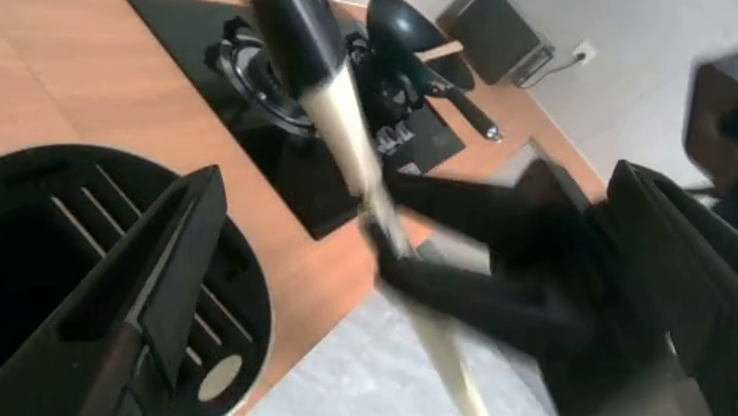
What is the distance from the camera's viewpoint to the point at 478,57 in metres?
1.843

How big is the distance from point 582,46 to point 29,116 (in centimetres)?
199.9

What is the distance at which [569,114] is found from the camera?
208.7 cm

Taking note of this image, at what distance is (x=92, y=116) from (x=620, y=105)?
77.70 inches

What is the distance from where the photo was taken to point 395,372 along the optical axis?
76.00 inches

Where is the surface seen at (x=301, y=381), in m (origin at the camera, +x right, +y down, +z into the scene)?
(-0.205, 0.526, 1.566)

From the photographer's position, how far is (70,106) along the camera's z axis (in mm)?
520

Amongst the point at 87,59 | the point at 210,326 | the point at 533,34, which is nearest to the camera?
the point at 210,326

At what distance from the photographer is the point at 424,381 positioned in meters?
2.023

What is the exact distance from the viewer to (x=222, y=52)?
75.2cm

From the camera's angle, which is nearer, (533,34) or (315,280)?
(315,280)

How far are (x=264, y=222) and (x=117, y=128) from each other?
0.622ft

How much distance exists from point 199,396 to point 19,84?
432mm

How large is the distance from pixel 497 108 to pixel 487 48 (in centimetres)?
27.4

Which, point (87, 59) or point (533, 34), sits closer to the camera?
point (87, 59)

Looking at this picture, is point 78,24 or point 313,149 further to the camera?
point 313,149

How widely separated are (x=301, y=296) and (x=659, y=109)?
1.873 meters

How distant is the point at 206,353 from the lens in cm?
22.5

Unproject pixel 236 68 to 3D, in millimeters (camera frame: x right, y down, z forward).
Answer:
(-193, -203, 752)

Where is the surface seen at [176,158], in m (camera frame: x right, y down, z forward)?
(-0.215, -0.055, 0.578)

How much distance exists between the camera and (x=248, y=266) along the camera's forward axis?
0.889ft

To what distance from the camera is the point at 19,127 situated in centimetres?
46.1

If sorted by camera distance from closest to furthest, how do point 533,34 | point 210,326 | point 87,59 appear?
point 210,326, point 87,59, point 533,34
